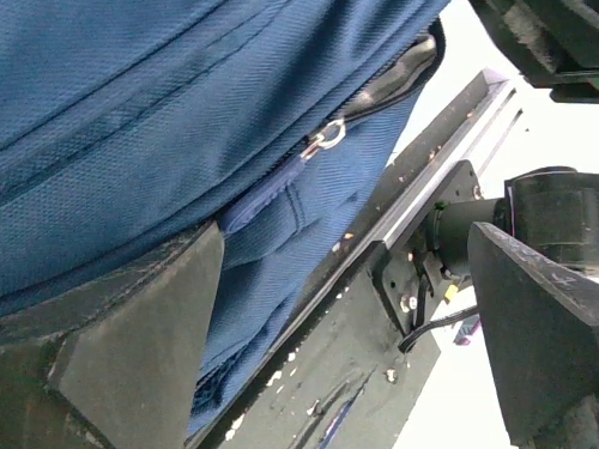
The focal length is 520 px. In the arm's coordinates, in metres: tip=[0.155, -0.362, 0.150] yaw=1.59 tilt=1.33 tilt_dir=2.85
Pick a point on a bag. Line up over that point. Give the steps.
Bag: pixel (112, 32)
Going straight down, the gripper lands at: (292, 241)
Offset right in the image ≈ -0.071 m
Offset up in the image ≈ 0.032 m
Image right, in the arm's axes = (cos(yaw), sin(yaw)) = (cos(1.59), sin(1.59)) = (-0.019, 1.000)
Image up, in the arm's axes = (-sin(yaw), cos(yaw)) = (-1.000, -0.019)
Move = offset right × image right + offset up × image up = -0.071 × (-0.019, 1.000) + 0.032 × (-1.000, -0.019) = (-0.031, -0.072) m
Target = tip + move = (0.155, -0.362) + (-0.031, -0.072) = (0.124, -0.434) m
Distance to move = √((-0.031)² + (-0.072)²) = 0.078 m
Lined up to begin with (within 0.02 m)? 0.078 ≥ 0.02, so no
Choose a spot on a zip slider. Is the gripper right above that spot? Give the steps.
Zip slider: pixel (330, 134)
Going straight down, the gripper lands at: (292, 241)
Offset right in the image ≈ -0.005 m (as if seen from straight overhead; perspective puts the point's pixel right of the landing spot)
Offset up in the image ≈ 0.028 m
Image right, in the arm's axes = (cos(yaw), sin(yaw)) = (cos(1.59), sin(1.59)) = (-0.019, 1.000)
Image up, in the arm's axes = (-sin(yaw), cos(yaw)) = (-1.000, -0.019)
Move = offset right × image right + offset up × image up = -0.005 × (-0.019, 1.000) + 0.028 × (-1.000, -0.019) = (-0.028, -0.006) m
Target = tip + move = (0.155, -0.362) + (-0.028, -0.006) = (0.127, -0.368) m
Distance to move = √((-0.028)² + (-0.006)²) = 0.029 m
Lined up (within 0.02 m)? 0.029 ≥ 0.02, so no
